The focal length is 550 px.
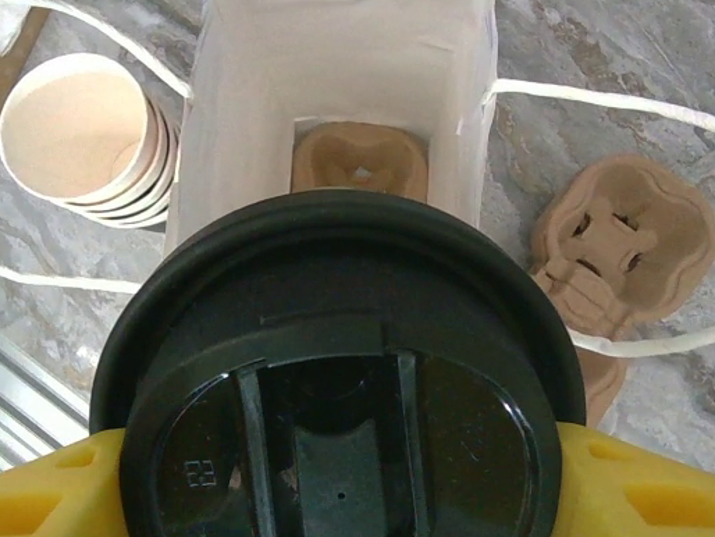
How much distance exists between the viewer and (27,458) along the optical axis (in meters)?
0.453

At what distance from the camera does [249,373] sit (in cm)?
7.4

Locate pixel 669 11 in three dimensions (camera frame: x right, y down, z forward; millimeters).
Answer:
(275, -226, 481)

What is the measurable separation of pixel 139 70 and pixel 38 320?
243 millimetres

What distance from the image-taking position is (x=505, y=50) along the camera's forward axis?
481 mm

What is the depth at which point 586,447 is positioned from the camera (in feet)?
0.278

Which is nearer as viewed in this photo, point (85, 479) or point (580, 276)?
point (85, 479)

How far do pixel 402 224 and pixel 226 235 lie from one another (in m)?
0.028

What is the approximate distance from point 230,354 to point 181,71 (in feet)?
1.570

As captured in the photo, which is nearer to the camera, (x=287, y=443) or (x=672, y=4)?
(x=287, y=443)

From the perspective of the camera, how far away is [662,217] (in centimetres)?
40.4

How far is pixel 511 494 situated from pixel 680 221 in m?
0.383

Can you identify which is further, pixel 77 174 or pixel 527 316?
pixel 77 174

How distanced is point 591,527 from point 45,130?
350 mm

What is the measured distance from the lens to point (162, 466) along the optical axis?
0.078 meters

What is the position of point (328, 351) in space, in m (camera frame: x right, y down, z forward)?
(-0.004, 0.011, 0.071)

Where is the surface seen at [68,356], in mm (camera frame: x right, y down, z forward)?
(-251, 77, 461)

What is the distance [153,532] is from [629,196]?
41.2 centimetres

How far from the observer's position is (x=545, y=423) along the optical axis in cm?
7.9

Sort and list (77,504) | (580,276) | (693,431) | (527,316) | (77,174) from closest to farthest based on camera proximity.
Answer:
(77,504), (527,316), (77,174), (580,276), (693,431)

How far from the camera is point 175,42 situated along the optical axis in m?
0.488

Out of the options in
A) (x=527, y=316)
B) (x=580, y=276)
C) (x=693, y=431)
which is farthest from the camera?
(x=693, y=431)

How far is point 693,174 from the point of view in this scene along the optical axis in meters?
0.467
